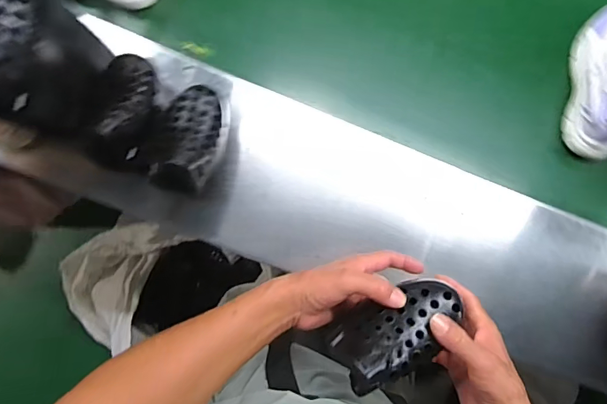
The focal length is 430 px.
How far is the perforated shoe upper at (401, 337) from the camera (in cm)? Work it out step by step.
Endpoints: (329, 357), (459, 296)
Actual size ≈ 14.1 cm
Size in the image = √((459 − 329)² + (357 − 296)²) = 144 px
Distance from the camera = focal length × actual size / size in the image = 430 × 14.1 / 144 = 42.1 cm
